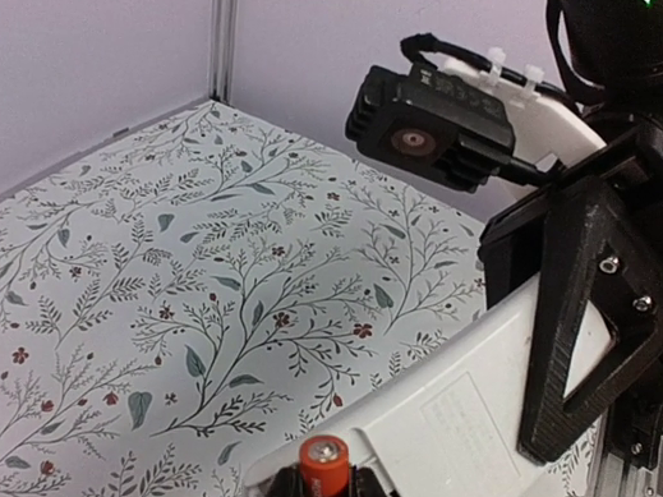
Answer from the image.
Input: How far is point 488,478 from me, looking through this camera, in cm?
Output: Roughly 10.4 cm.
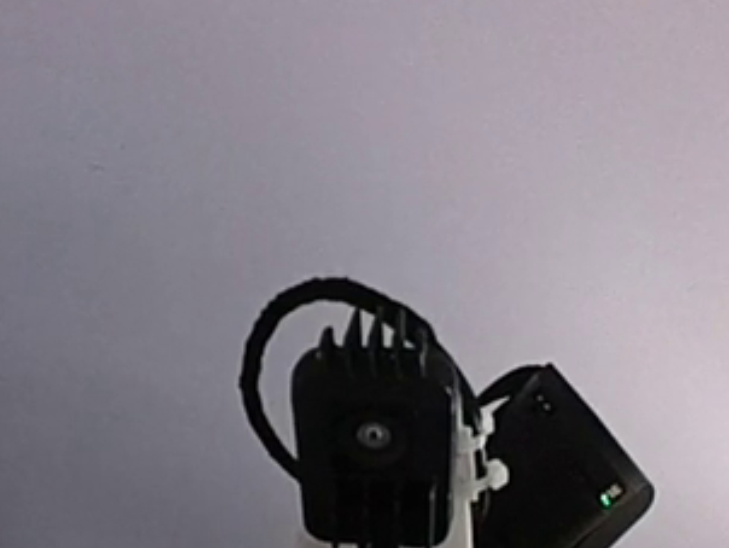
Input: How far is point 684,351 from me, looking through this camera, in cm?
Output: Roughly 66.8 cm.
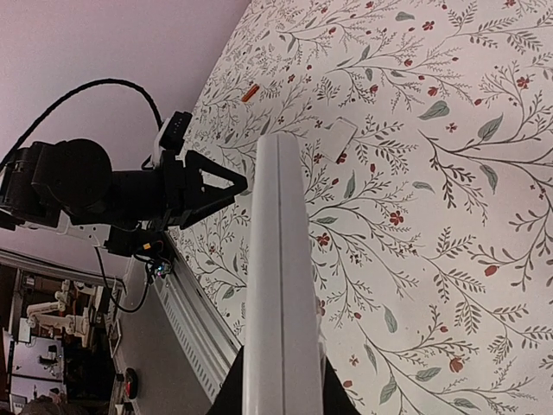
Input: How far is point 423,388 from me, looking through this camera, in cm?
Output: Roughly 19.4 cm.
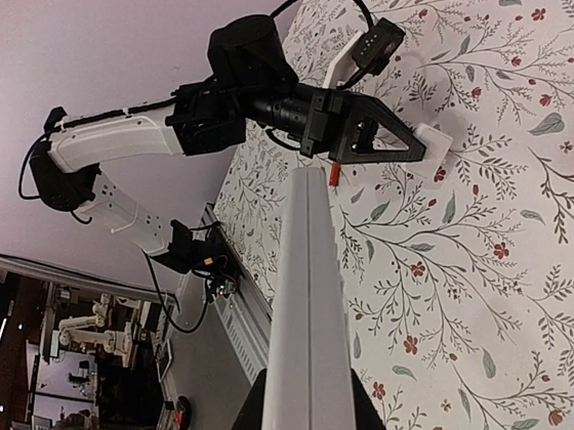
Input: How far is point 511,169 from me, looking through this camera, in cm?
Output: Roughly 25.4 cm.
